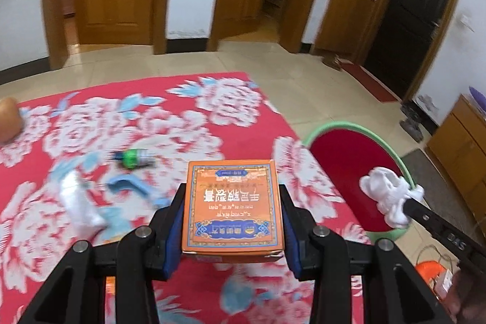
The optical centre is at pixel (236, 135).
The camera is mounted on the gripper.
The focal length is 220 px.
**Assuming the axes x right, y down, z forward, what is the location of the small green-capped bottle in centimetres relative to the camera?**
[-11.0, 2.9, 22.2]

**Locate the white wrapper in 3D relative to the camera. Output x, y, z in centimetres, where the axes are x right, y down, z forward.**
[-14.3, 6.7, 15.6]

